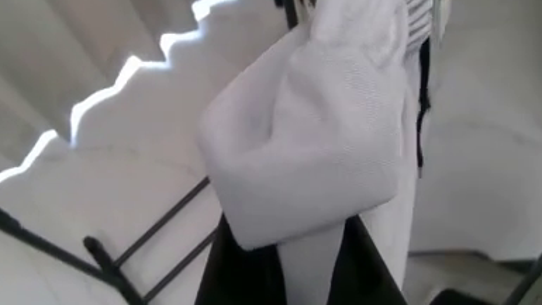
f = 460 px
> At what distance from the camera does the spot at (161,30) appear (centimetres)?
The depth is 155.3 cm.
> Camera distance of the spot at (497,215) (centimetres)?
Close to 115.1 cm.
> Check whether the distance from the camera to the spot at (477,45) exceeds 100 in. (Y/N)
N.
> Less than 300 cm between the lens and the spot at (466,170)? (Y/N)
Y.
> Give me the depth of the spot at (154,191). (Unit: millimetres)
Roughly 1347 mm.
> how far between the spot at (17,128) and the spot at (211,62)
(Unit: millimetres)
About 667 mm.
